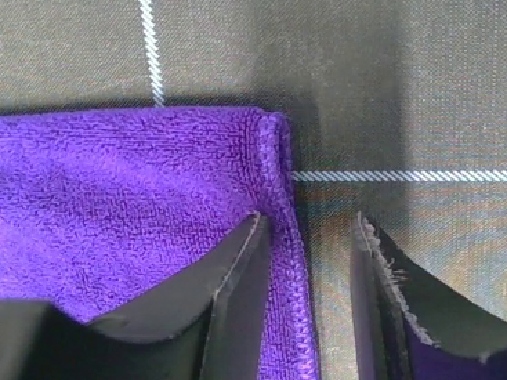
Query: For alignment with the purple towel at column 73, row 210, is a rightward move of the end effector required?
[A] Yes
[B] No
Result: [B]
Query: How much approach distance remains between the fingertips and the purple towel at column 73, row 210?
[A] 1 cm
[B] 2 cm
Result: [A]
